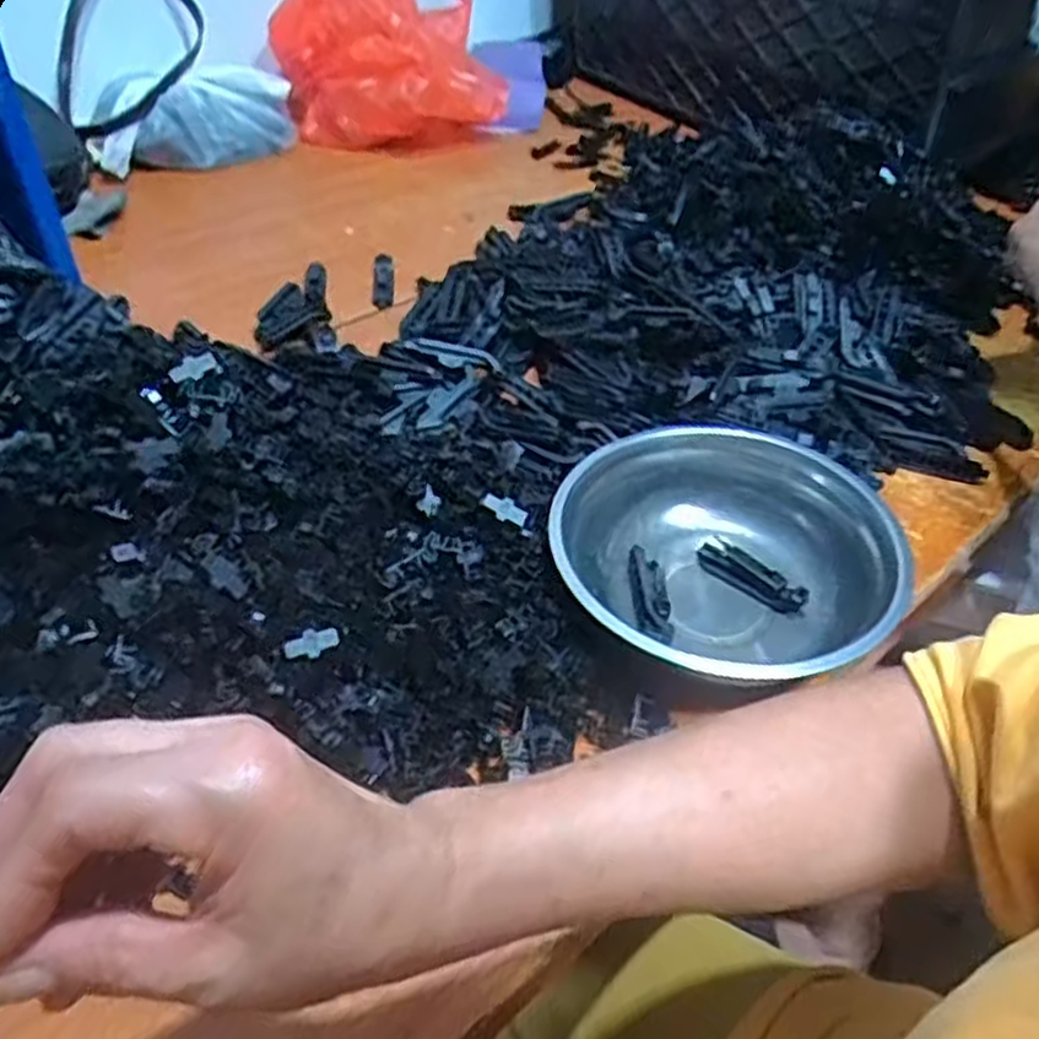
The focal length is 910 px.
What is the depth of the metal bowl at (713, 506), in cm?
53.7
